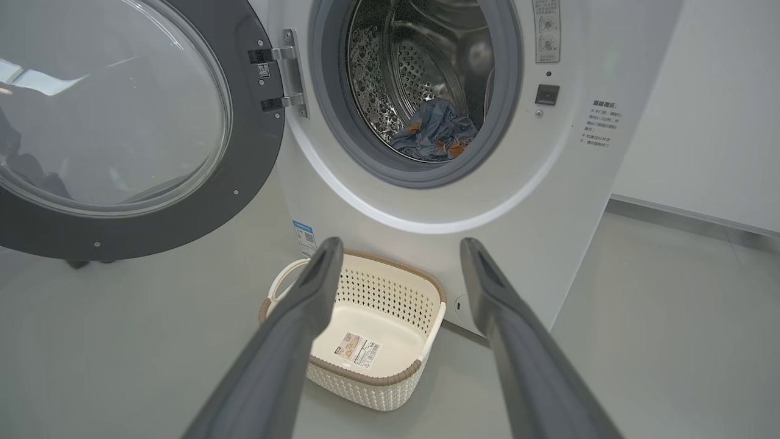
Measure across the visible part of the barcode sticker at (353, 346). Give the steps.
True size ≈ 7.3 cm
Edge pixels: (341, 341), (375, 357)
Apparent size = sqrt((375 - 341)^2 + (357 - 341)^2) = 38 px
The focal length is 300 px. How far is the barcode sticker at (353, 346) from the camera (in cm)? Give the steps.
Depth = focal length * true size / apparent size = 300 * 7.3 / 38 = 57.6 cm
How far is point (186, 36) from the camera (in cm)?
36.0
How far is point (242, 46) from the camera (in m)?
0.41
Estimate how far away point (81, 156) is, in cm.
34.8
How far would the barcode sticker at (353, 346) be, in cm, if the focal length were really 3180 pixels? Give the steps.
Depth = focal length * true size / apparent size = 3180 * 7.3 / 38 = 610.9 cm
